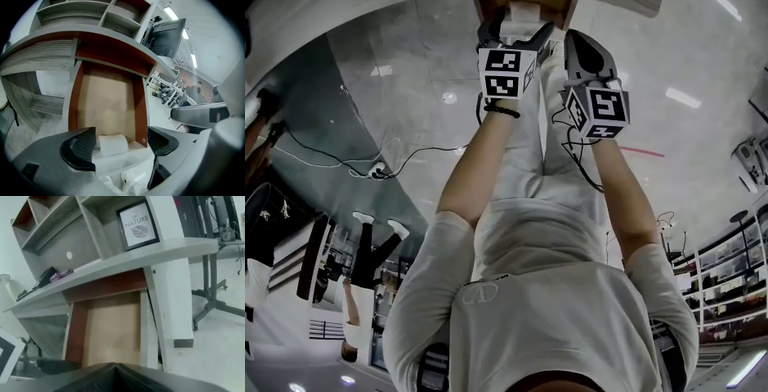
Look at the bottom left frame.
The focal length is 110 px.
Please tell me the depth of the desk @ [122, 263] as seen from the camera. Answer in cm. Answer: 12.9
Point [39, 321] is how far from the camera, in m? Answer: 0.672
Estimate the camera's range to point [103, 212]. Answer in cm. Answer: 49.7
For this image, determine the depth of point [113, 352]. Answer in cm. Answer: 22.6
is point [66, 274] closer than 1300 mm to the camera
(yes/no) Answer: yes
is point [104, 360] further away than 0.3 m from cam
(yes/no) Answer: no
